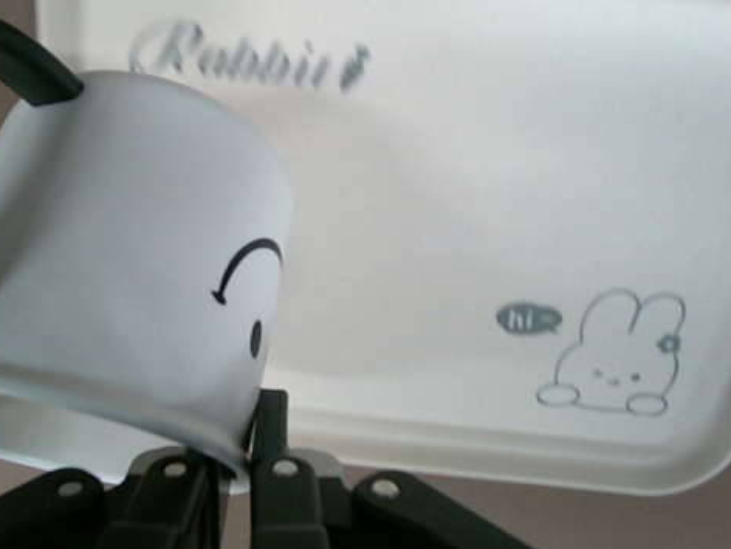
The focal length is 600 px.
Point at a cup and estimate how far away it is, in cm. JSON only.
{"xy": [82, 320], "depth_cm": 11.5}
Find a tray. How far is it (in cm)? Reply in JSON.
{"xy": [522, 137], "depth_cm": 22.3}
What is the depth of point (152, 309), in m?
0.12
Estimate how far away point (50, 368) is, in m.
0.11
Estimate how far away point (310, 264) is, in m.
0.25
